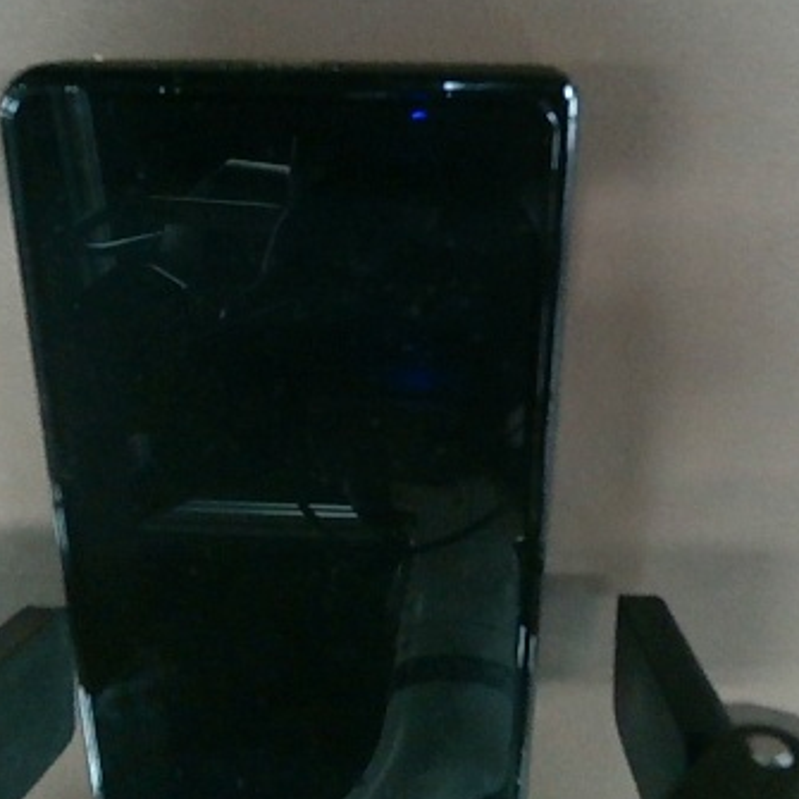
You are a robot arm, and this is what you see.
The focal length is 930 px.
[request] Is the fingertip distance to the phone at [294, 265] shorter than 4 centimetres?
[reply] no
